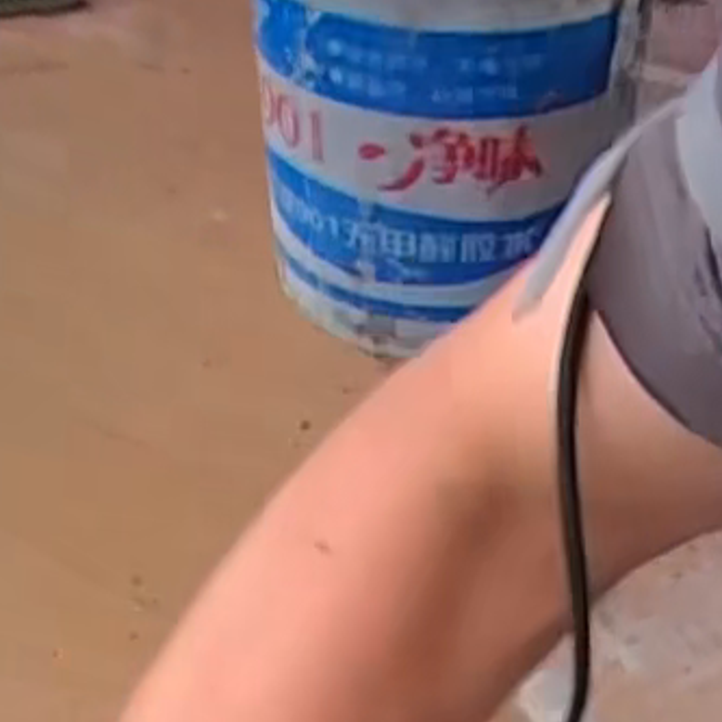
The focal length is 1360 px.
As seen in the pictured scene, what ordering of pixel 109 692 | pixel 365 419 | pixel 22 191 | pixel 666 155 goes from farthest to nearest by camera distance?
pixel 22 191 > pixel 109 692 > pixel 365 419 > pixel 666 155

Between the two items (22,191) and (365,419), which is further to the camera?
(22,191)

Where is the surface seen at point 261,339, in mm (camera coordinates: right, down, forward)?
(-71, -15, 986)

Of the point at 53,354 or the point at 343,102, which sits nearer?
the point at 343,102

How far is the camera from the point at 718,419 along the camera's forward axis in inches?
10.94

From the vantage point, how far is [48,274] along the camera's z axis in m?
1.047

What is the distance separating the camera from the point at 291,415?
91.6 cm

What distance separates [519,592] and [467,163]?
54.9cm

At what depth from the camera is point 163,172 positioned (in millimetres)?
1181

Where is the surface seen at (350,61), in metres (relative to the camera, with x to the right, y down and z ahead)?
(-0.005, -0.180, 0.844)

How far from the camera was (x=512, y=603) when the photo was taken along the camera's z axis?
34.5cm

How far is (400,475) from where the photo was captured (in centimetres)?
33.2

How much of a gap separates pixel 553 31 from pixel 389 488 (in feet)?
1.814

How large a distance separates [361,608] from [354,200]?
0.598 m

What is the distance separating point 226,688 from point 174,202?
2.723 feet

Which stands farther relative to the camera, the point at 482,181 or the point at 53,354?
the point at 53,354

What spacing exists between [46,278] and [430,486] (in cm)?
76.0

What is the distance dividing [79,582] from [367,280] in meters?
0.291

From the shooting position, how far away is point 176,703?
0.336 metres

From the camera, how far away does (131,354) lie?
96.8cm

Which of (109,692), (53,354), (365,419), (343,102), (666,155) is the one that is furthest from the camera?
(53,354)

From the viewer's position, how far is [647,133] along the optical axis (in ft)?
0.953

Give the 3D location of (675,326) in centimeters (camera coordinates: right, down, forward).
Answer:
(6.4, -0.7, 27.3)
